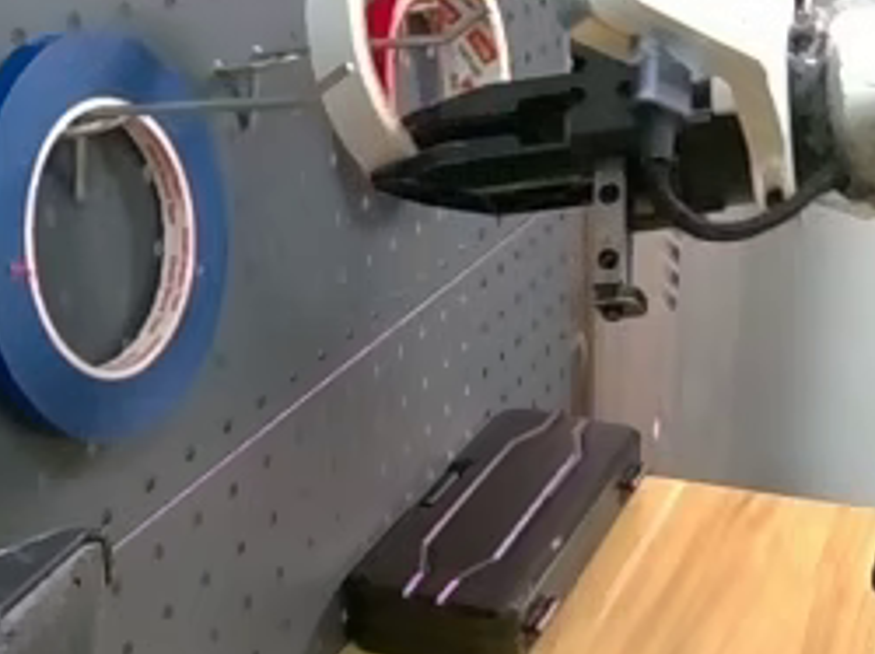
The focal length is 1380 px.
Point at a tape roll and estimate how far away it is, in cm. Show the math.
Position in the image: (57, 85)
Edge pixels: (87, 33), (87, 438)
Apparent size = 438 - 33 = 405 px
Physical size ~ 11.4 cm
Distance = focal length * physical size / apparent size = 1380 * 11.4 / 405 = 38.8 cm
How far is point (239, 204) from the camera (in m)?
0.485
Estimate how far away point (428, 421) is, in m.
0.666
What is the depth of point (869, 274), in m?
0.971
